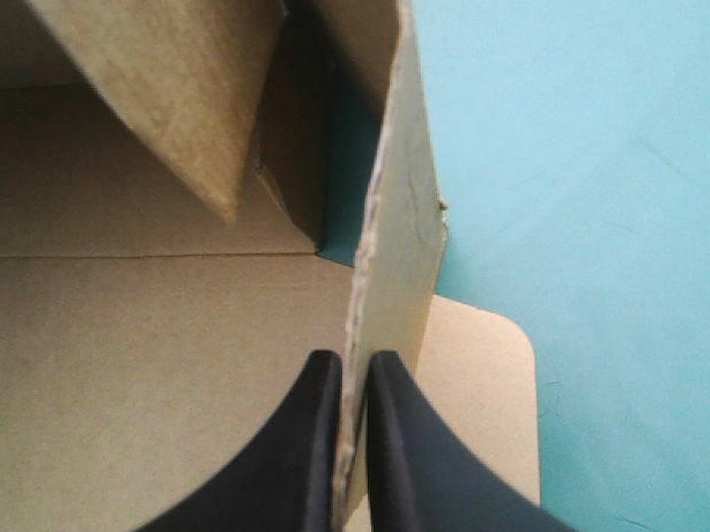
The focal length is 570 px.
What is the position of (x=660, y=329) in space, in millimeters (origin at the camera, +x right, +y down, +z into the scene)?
(122, 25, 232)

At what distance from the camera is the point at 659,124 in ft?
0.805

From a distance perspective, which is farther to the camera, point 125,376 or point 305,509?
point 125,376

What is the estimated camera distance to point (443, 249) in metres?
0.242

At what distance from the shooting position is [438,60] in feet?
0.889

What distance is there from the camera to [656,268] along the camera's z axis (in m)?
0.236

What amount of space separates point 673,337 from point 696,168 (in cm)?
7.1

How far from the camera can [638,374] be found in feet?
0.758

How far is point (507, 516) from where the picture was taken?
0.219 feet

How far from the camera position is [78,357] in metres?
0.274

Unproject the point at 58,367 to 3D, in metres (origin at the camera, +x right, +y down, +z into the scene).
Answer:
(-0.142, 0.048, 0.276)

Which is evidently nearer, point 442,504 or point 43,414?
point 442,504

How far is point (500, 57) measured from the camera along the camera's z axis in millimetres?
265

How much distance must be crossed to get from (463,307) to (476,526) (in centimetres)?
18.4

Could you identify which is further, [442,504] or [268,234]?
[268,234]

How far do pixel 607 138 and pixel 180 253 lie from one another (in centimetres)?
20.0

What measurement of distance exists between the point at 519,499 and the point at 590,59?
23.7 centimetres

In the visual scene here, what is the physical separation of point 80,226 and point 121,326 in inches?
2.27

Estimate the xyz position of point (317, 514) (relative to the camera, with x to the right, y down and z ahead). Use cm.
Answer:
(-0.5, 3.0, 7.0)

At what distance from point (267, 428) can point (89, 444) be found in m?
0.216

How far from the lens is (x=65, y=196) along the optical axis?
0.291 m
